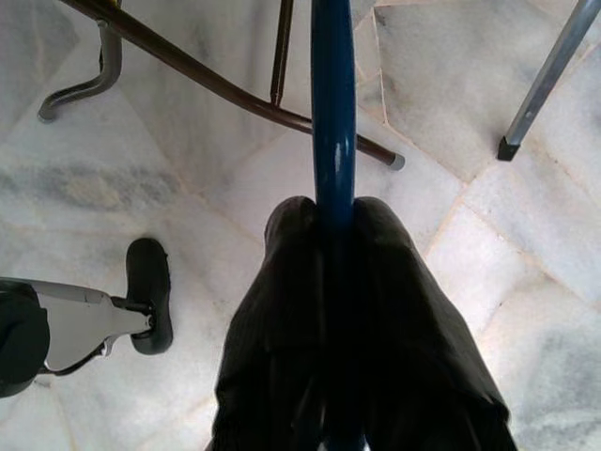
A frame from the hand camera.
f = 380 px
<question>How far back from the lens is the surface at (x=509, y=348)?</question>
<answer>0.611 m</answer>
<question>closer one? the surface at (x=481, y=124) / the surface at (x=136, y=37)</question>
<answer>the surface at (x=136, y=37)</answer>
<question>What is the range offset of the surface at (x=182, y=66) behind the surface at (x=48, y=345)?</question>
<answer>0.054 m</answer>
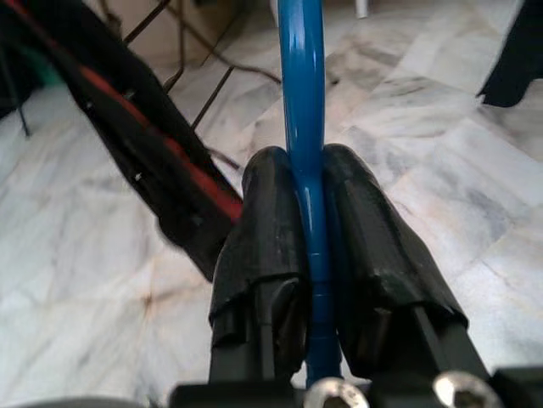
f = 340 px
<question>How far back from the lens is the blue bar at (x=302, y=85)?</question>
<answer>0.077 m</answer>
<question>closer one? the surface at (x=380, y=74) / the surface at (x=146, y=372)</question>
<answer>the surface at (x=146, y=372)</answer>
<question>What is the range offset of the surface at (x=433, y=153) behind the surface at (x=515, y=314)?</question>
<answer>0.285 m</answer>
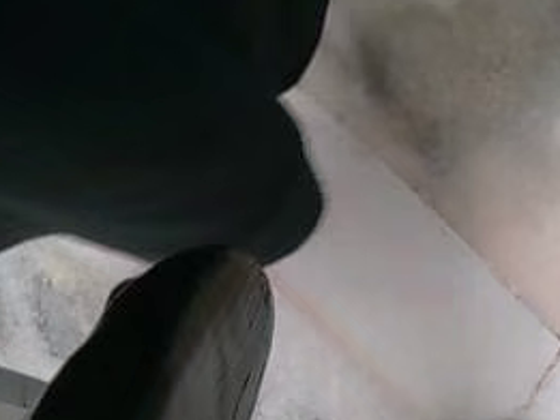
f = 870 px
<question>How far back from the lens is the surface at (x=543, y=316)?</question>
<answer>0.586 m</answer>
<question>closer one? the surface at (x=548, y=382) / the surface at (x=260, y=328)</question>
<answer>the surface at (x=260, y=328)</answer>
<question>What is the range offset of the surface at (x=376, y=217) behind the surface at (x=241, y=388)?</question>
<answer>0.531 m</answer>
